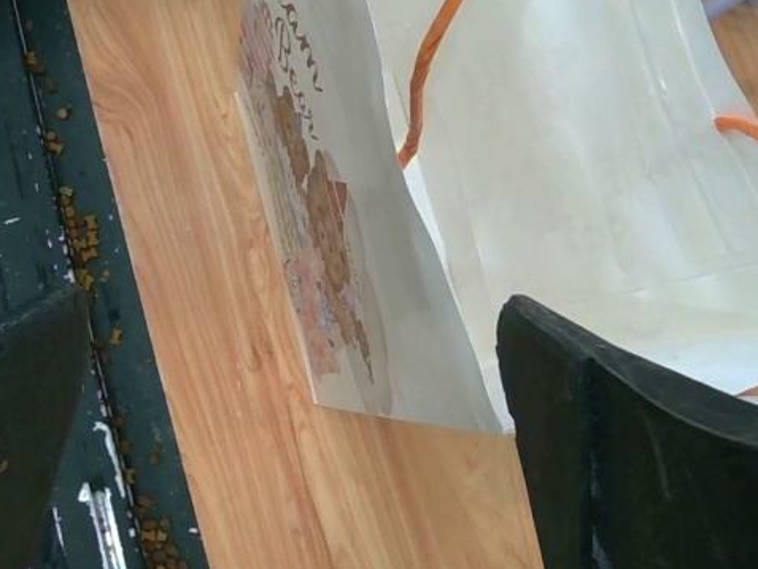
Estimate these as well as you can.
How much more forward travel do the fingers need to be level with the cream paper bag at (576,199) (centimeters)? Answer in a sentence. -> Along the tool axis, the cream paper bag at (576,199) sits beyond the tool tip by 11.3 centimeters.
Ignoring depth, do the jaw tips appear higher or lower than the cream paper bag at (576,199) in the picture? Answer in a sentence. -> In the picture, the jaw tips appear lower than the cream paper bag at (576,199).
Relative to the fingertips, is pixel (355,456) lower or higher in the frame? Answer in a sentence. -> In the frame, pixel (355,456) appears lower than the fingertips.
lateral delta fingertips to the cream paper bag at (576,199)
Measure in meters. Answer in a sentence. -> The TCP must translate sideways to align with the cream paper bag at (576,199), by 0.116 meters to the right.
